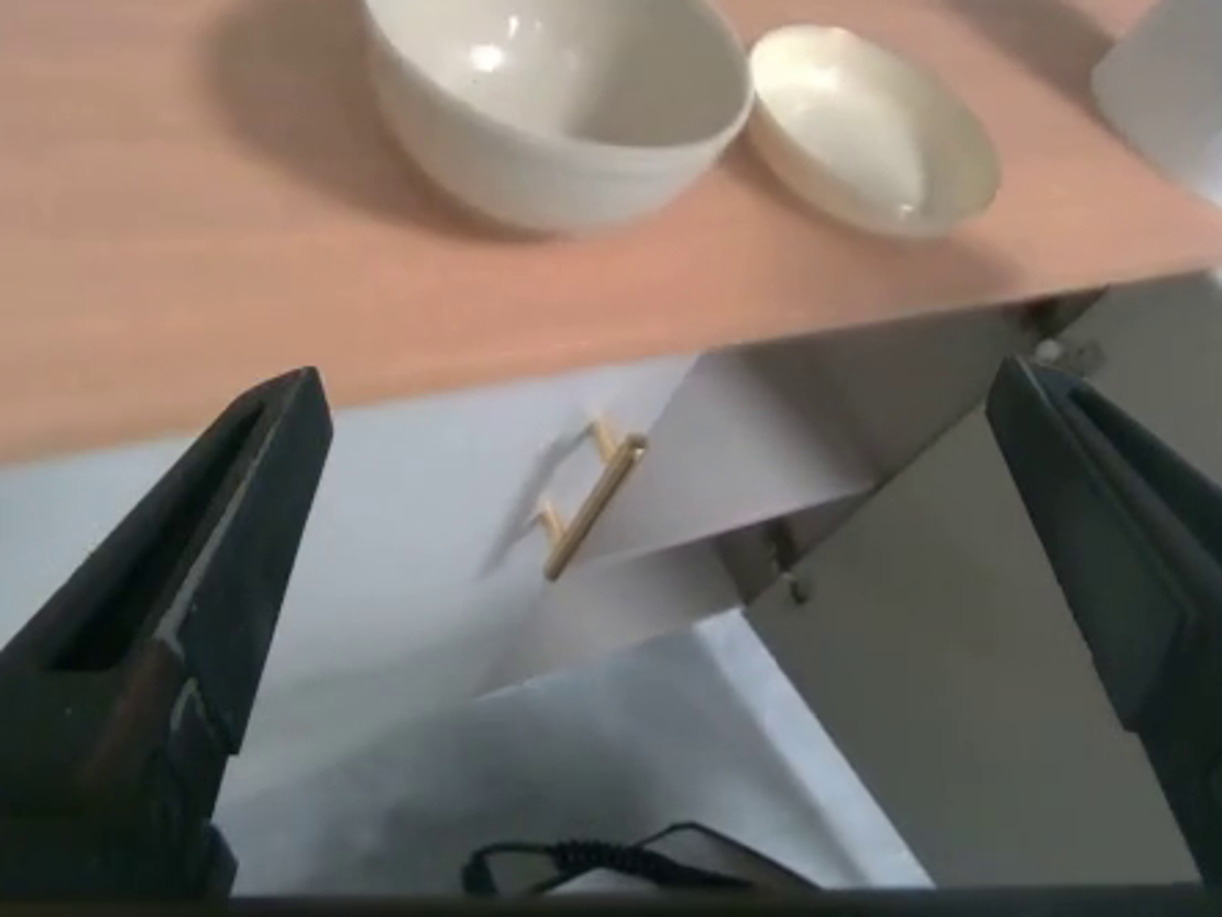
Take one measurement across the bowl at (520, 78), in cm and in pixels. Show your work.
True size ≈ 14.5 cm
Edges: (372, 78), (747, 78)
Size in the image = 747 − 372 = 375 px
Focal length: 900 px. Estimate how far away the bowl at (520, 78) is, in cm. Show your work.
Depth = focal length × true size / size in the image = 900 × 14.5 / 375 = 34.8 cm
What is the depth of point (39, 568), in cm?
34.7
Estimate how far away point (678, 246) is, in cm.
38.2
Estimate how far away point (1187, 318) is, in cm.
55.2
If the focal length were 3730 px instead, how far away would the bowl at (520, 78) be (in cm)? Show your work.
Depth = focal length × true size / size in the image = 3730 × 14.5 / 375 = 144.2 cm
